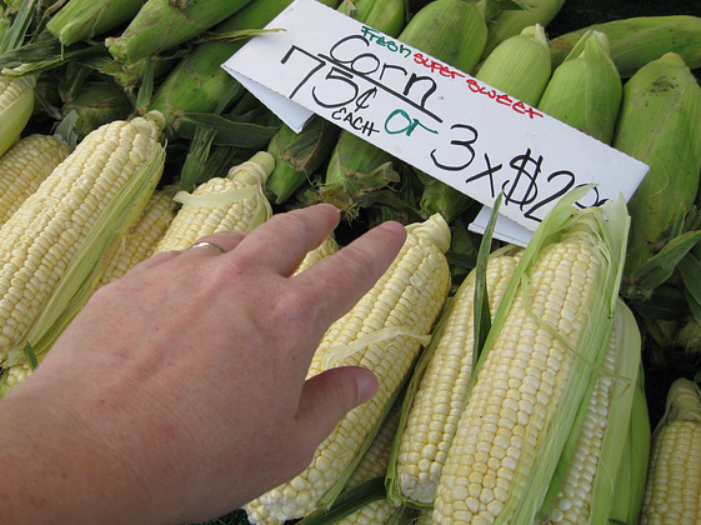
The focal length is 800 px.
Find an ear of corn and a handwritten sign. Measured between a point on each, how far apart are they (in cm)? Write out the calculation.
Ear of corn: pixel (49, 250), depth ~ 42.2 cm
Handwritten sign: pixel (426, 113), depth ~ 45.9 cm
Offset across the image ~ 22.0 cm
Depth offset = 45.9 - 42.2 = 3.7 cm
Distance = sqrt(offset across the image**2 + depth offset**2) = sqrt(22.0**2 + 3.7**2) = 22.3 cm
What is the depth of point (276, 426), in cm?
27.1
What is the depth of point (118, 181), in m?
0.45
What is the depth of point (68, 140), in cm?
51.7
